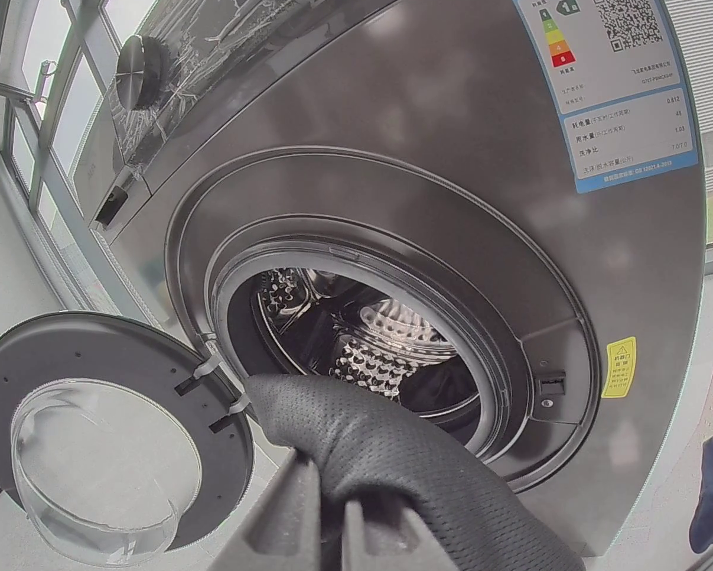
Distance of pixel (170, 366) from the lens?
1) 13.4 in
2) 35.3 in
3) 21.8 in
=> 1)
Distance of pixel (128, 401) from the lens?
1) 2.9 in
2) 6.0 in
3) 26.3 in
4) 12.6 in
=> 4)
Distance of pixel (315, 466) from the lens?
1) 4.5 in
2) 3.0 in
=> 2)
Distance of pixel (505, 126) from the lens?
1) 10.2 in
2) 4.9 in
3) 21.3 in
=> 2)
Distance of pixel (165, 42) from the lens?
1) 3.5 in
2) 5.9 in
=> 2)
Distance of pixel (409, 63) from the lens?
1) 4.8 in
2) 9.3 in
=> 1)
